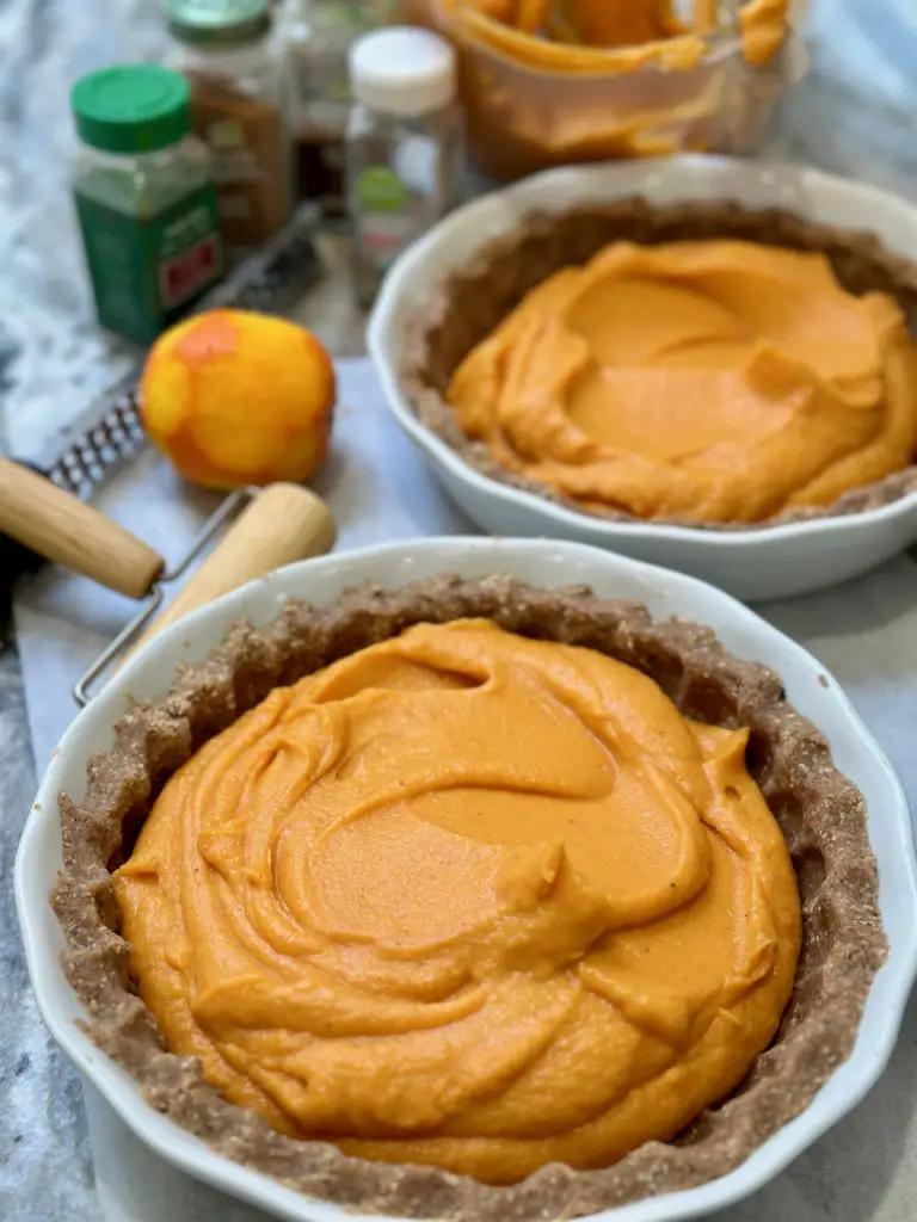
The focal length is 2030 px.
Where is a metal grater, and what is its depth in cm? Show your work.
Pixel: (121, 406)
Opposite edges: (4, 574), (315, 222)
Span in pixels = √((315 - 4)² + (574 - 222)²) = 470 px
Actual span ≈ 19.4 cm
Depth = focal length · actual span / span in pixels = 2030 · 19.4 / 470 = 83.8 cm
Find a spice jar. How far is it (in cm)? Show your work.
Pixel: (142, 198)
Opposite edges: (130, 66), (157, 335)
Span in pixels = √((157 - 130)² + (335 - 66)²) = 270 px
Actual span ≈ 10.9 cm
Depth = focal length · actual span / span in pixels = 2030 · 10.9 / 270 = 82.0 cm
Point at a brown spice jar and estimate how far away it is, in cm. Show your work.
Pixel: (242, 160)
Opposite edges: (222, 80), (262, 244)
Span in pixels = √((262 - 222)² + (244 - 80)²) = 169 px
Actual span ≈ 7.2 cm
Depth = focal length · actual span / span in pixels = 2030 · 7.2 / 169 = 86.5 cm
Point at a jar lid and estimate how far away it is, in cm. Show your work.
Pixel: (133, 109)
Opposite edges: (72, 110), (189, 106)
Span in pixels = √((189 - 72)² + (110 - 106)²) = 117 px
Actual span ≈ 4.6 cm
Depth = focal length · actual span / span in pixels = 2030 · 4.6 / 117 = 79.8 cm
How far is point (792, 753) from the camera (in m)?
0.656
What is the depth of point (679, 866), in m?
0.624
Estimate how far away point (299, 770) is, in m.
0.648
